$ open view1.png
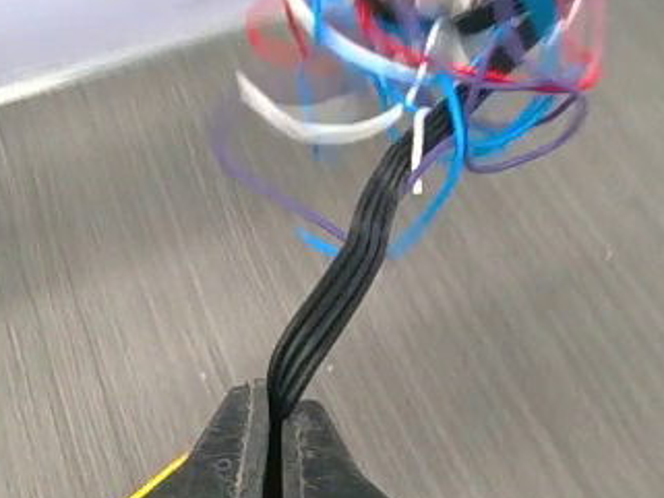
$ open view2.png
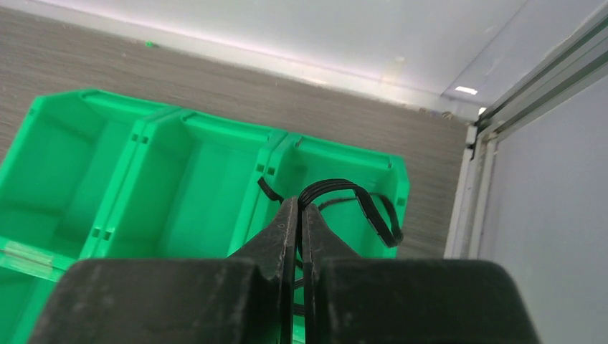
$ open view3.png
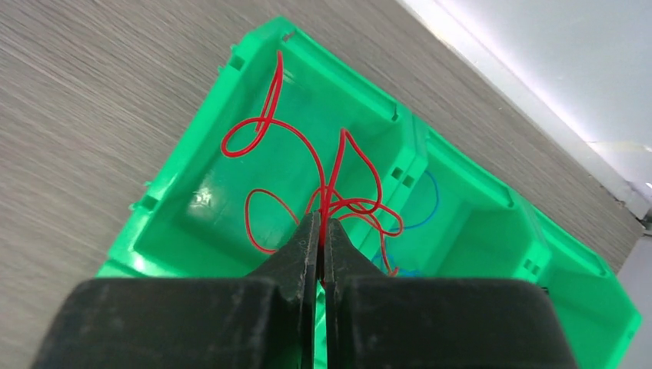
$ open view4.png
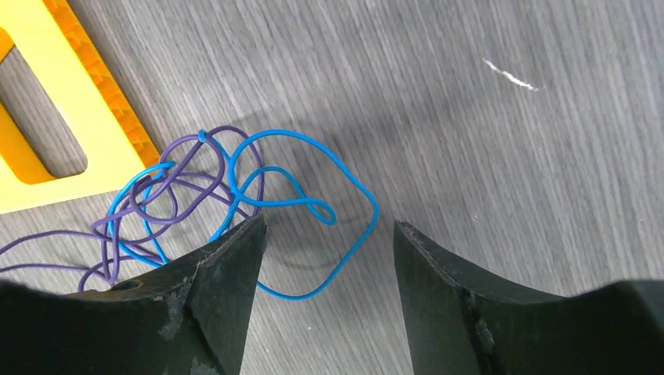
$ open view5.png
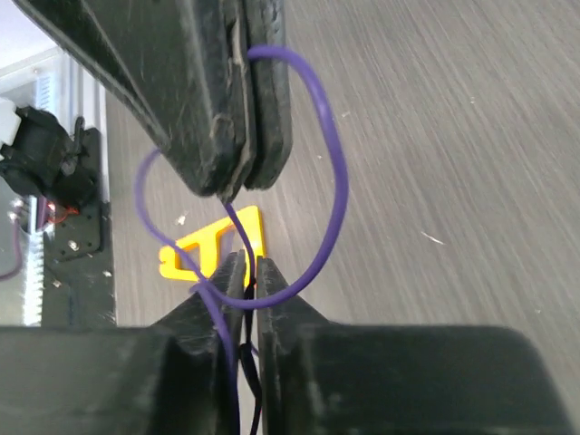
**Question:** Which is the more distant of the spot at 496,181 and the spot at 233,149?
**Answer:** the spot at 496,181

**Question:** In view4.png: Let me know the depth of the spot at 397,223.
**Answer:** 13.9 cm

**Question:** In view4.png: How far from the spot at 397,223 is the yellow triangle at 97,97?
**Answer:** 13.2 cm

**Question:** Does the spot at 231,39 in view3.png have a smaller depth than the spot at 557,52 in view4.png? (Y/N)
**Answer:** N

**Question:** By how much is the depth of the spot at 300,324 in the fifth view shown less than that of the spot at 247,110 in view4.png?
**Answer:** 6.6 cm

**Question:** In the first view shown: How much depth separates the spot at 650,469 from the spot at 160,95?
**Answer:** 17.4 cm

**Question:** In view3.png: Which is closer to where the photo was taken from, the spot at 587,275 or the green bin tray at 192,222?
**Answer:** the green bin tray at 192,222

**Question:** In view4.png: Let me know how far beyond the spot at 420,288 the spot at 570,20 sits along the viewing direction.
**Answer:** 3.0 cm

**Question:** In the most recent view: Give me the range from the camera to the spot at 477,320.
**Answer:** 39.0 cm

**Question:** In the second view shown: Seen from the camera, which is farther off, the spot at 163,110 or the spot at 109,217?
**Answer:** the spot at 163,110

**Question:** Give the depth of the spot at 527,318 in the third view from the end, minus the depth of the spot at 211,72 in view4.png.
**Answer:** -11.3 cm

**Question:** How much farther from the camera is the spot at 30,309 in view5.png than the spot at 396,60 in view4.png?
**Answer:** 33.5 cm

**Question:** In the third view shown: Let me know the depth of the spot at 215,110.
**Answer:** 17.8 cm

